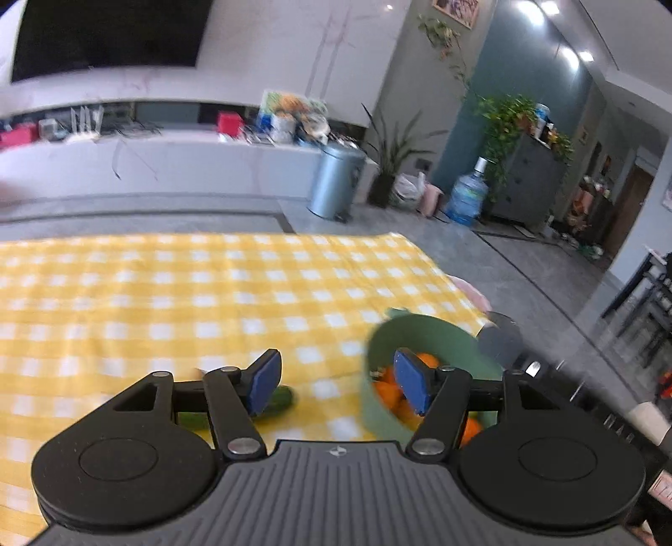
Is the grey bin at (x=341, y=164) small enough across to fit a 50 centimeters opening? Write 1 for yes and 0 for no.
1
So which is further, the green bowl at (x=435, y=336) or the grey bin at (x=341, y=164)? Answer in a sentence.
It's the grey bin.
